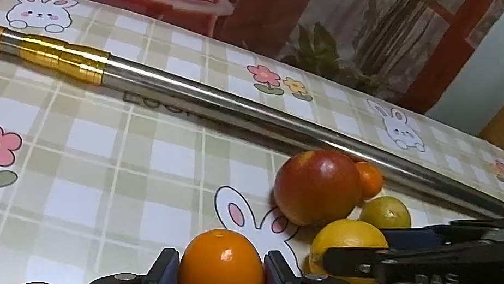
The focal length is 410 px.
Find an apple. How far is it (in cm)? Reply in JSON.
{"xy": [317, 186], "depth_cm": 29.0}
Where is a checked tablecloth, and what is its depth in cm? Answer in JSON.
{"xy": [63, 186], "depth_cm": 26.4}
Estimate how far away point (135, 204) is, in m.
0.278
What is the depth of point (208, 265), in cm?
13.9
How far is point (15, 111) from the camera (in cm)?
28.7
